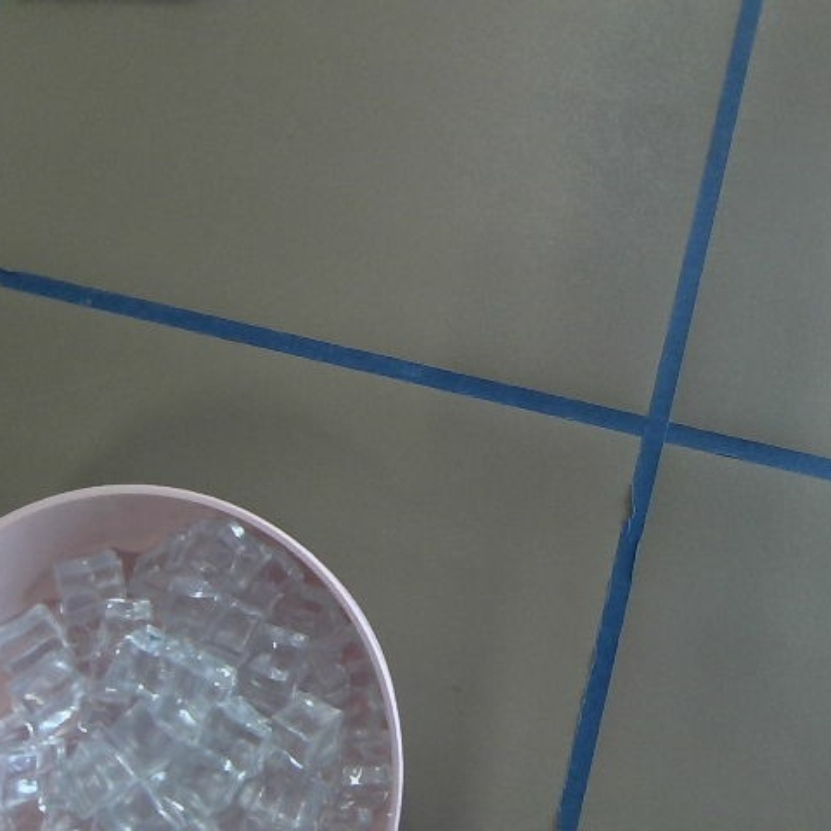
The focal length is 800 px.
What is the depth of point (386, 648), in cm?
37.5
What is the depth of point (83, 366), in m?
0.400
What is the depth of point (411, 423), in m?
0.389
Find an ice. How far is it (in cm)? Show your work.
Pixel: (32, 636)
Opposite edges: (16, 617), (37, 659)
Apparent span = √((37 − 16)² + (659 − 617)²) = 47 px
True span ≈ 2.1 cm
Depth = focal length × true span / apparent span = 800 × 2.1 / 47 = 35.7 cm
